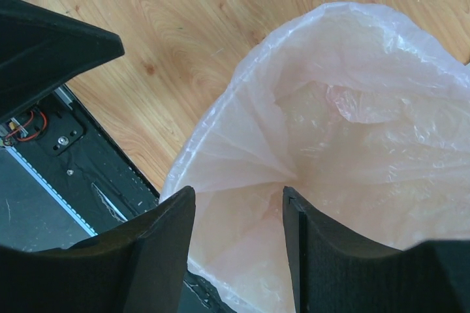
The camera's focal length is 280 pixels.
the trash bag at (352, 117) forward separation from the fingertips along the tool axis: 131 mm
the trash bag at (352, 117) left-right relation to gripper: Right
